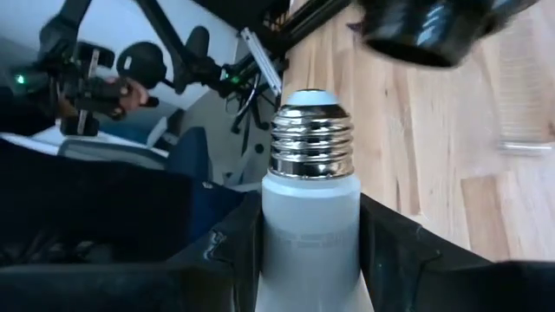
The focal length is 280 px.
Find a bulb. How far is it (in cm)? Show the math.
Position in the image: (310, 282)
Opposite edges: (263, 200), (359, 200)
Apparent size = 359 − 263 = 96 px
Real size ≈ 3.0 cm
Distance = focal length × real size ÷ apparent size = 280 × 3.0 ÷ 96 = 8.8 cm
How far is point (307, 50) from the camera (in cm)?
57.7
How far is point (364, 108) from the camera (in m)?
0.416
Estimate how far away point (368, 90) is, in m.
0.420
